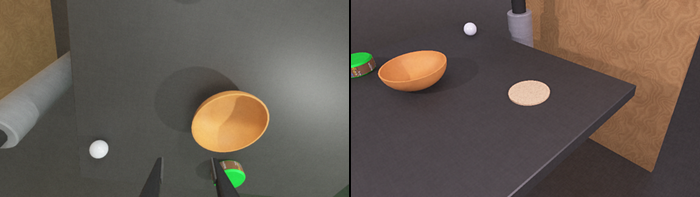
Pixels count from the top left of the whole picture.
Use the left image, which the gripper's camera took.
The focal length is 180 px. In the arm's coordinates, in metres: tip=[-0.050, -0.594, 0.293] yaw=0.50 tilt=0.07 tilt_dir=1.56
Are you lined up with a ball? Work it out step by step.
Ball: pixel (99, 149)
Where the gripper would land: (176, 56)
Gap right in the image ≈ -0.167 m
Gap up in the image ≈ -0.198 m
Image right, in the arm's axes = (cos(yaw), sin(yaw)) = (cos(0.50), sin(0.50)) = (0.878, 0.479)
Image up, in the arm's axes = (-sin(yaw), cos(yaw)) = (-0.479, 0.878)
Move = gap right × image right + gap up × image up = -0.167 × (0.878, 0.479) + (-0.198) × (-0.479, 0.878) = (-0.052, -0.254) m
Goal = tip + move = (-0.050, -0.594) + (-0.052, -0.254) = (-0.102, -0.848) m
Length of the move = √((-0.052)² + (-0.254)²) = 0.259 m
Lined up (within 0.02 m)? 0.259 ≥ 0.02, so no
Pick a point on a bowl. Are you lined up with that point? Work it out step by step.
Bowl: pixel (229, 121)
Where the gripper would land: (176, 56)
Gap right in the image ≈ 0.122 m
Gap up in the image ≈ -0.149 m
Image right, in the arm's axes = (cos(yaw), sin(yaw)) = (cos(0.50), sin(0.50)) = (0.878, 0.479)
Image up, in the arm's axes = (-sin(yaw), cos(yaw)) = (-0.479, 0.878)
Move = gap right × image right + gap up × image up = 0.122 × (0.878, 0.479) + (-0.149) × (-0.479, 0.878) = (0.178, -0.072) m
Goal = tip + move = (-0.050, -0.594) + (0.178, -0.072) = (0.128, -0.666) m
Length of the move = √(0.178² + (-0.072)²) = 0.192 m
Lined up (within 0.02 m)? 0.192 ≥ 0.02, so no
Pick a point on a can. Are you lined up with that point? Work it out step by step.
Can: pixel (233, 172)
Where the gripper would land: (176, 56)
Gap right in the image ≈ 0.146 m
Gap up in the image ≈ -0.287 m
Image right, in the arm's axes = (cos(yaw), sin(yaw)) = (cos(0.50), sin(0.50)) = (0.878, 0.479)
Image up, in the arm's axes = (-sin(yaw), cos(yaw)) = (-0.479, 0.878)
Move = gap right × image right + gap up × image up = 0.146 × (0.878, 0.479) + (-0.287) × (-0.479, 0.878) = (0.266, -0.182) m
Goal = tip + move = (-0.050, -0.594) + (0.266, -0.182) = (0.216, -0.776) m
Length of the move = √(0.266² + (-0.182)²) = 0.322 m
Lined up (within 0.02 m)? 0.322 ≥ 0.02, so no
